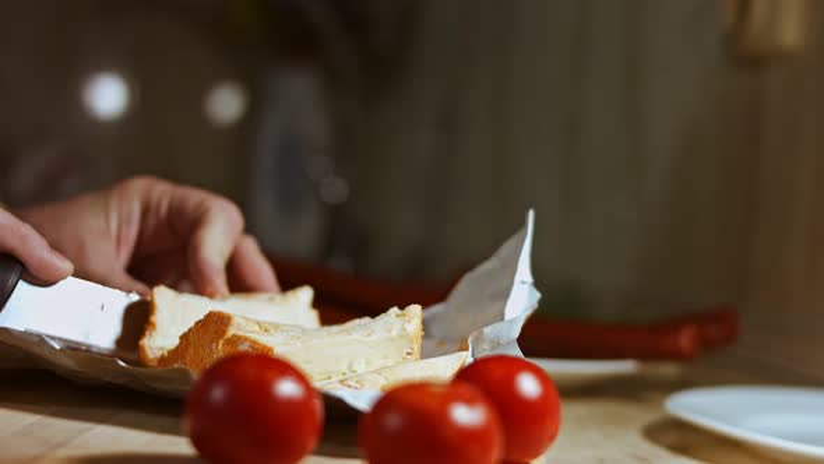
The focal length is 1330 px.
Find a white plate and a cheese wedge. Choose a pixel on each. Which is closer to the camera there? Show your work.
White plate: at (585, 371), depth ≈ 68.2 cm
Cheese wedge: at (303, 343), depth ≈ 53.0 cm
Comparison: 53.0 < 68.2
Closer: cheese wedge
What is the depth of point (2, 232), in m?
0.537
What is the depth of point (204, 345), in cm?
54.2
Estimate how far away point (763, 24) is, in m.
0.892
